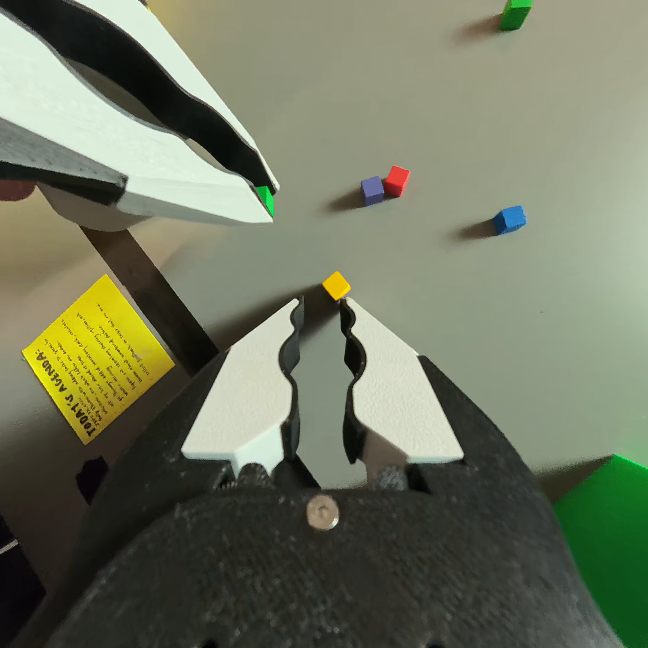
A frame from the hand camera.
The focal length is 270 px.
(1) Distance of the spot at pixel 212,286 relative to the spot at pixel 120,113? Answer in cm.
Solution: Looks like 10.0 cm.
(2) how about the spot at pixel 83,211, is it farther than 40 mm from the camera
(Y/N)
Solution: Y
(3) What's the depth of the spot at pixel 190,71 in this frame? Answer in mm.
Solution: Looks like 92 mm.
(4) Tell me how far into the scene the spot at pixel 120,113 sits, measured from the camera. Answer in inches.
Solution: 2.9 in, roughly.
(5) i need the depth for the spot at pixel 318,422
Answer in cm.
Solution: Depth: 15.5 cm.
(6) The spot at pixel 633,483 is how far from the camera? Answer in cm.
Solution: I'd estimate 12.0 cm.
